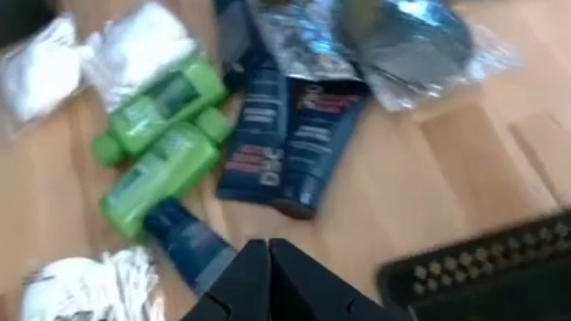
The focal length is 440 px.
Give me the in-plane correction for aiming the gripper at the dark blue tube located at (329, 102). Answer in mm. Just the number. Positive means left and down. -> (-51, -4)
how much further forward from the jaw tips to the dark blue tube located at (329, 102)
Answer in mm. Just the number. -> 180
